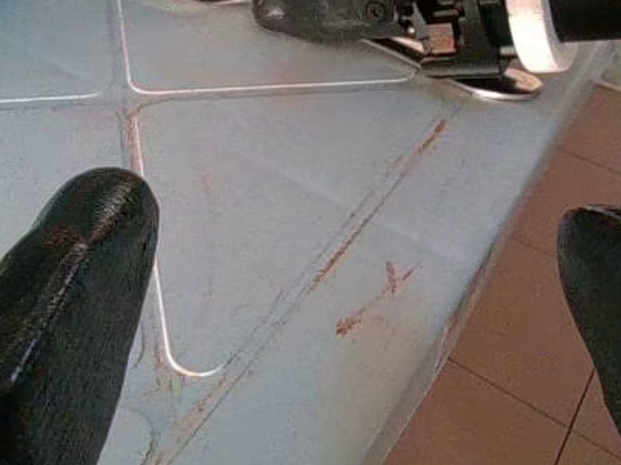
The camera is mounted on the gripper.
Operator: What distance is the spot at pixel (529, 389) from the camera at?
Robot: That's 924 millimeters.
Operator: What distance is the spot at pixel (398, 152) from the camera at?
Robot: That's 191 millimeters.
Operator: What distance is the spot at pixel (320, 132) from the camera at?
Robot: That's 197 millimeters.
Operator: What distance is the spot at pixel (225, 72) from the camera at?
Robot: That's 218 millimeters.
Operator: What distance is the spot at pixel (572, 266) from the camera at?
Robot: That's 98 millimeters.
Operator: What distance is the spot at pixel (295, 45) from the camera at?
Robot: That's 228 millimeters.
Operator: If I drew a straight line from the spot at pixel (295, 45) to the spot at pixel (572, 266), how long would it be?
Robot: Somewhere around 158 millimeters.
Operator: Is the spot at pixel (300, 174) in excess of 400 millimeters from the lens?
Robot: no
